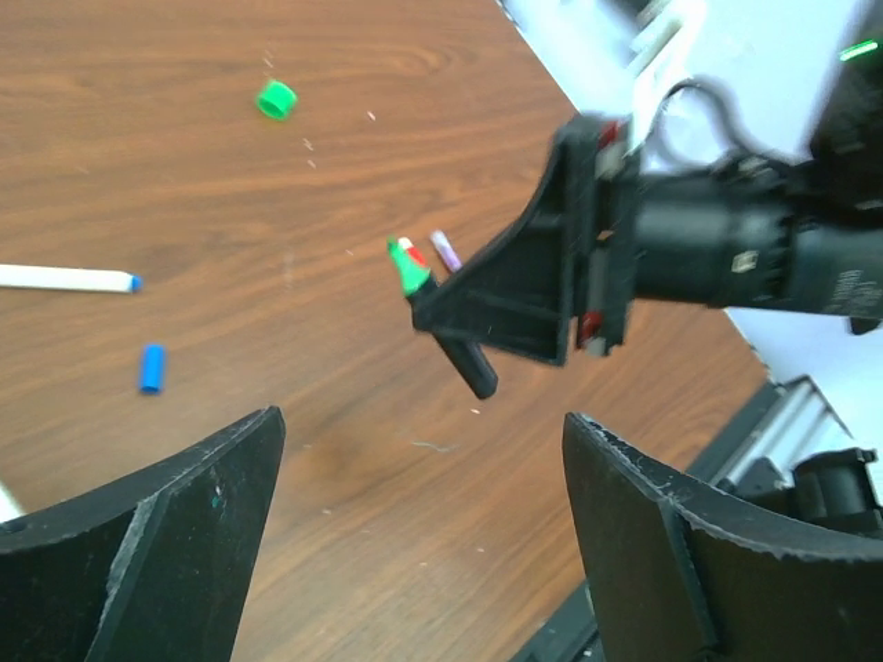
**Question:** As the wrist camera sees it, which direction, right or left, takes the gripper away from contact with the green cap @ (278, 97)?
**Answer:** Right

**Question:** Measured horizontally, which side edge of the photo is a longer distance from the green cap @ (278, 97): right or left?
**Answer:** Right

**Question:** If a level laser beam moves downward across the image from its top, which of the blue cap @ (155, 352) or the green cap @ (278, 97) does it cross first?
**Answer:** The green cap

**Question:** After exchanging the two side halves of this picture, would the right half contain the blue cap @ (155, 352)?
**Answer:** Yes

